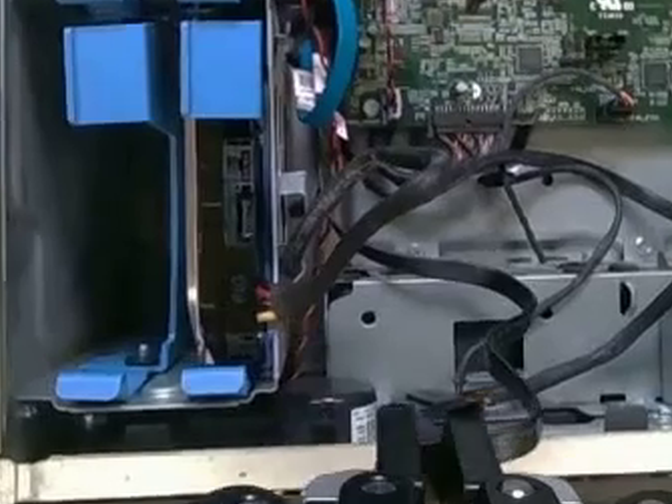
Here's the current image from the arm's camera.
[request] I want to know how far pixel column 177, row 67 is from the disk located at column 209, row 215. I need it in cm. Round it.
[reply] Best guess: 5 cm.
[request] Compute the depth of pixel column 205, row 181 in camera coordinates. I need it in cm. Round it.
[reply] I'd estimate 22 cm.
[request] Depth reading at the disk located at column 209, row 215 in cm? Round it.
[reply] Roughly 22 cm from the viewpoint.
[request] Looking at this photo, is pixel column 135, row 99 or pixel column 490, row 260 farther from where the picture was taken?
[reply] Pixel column 490, row 260 is the more distant one.
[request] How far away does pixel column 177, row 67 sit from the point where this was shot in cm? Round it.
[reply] I'd say 23 cm.
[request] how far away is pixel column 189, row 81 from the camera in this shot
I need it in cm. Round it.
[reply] It's about 21 cm away.
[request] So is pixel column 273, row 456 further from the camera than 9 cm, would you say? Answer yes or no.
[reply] yes
